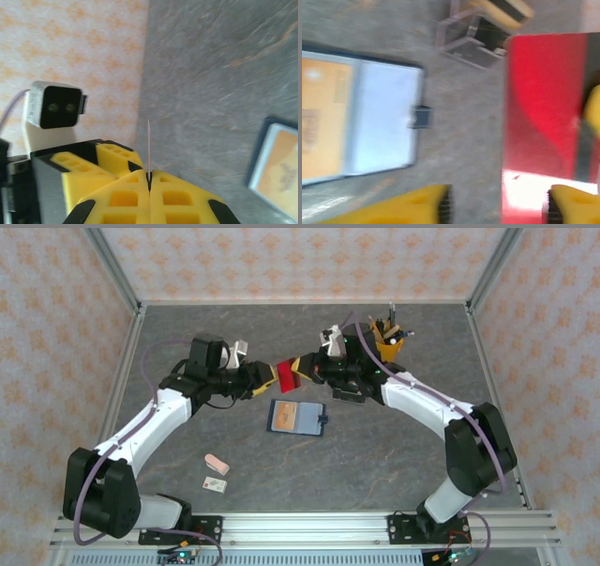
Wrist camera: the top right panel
**Question:** Quick one: depth of the tan-orange card located at 305,121?
**Answer:** 208 mm.

**Question:** L/R offset to the tan-orange card located at 305,121 from the tips?
**Answer:** Left by 136 mm.

**Question:** My fingers vs the red card located at 550,102: how far apart, left to right?
**Answer:** Right by 19 mm.

**Question:** How far above or below the gripper's pointing line does the red card located at 550,102 sit in the in-hand camera?
**Answer:** Up by 18 mm.

**Question:** How far back from the lens is the red card located at 550,102?
**Answer:** 112 mm.

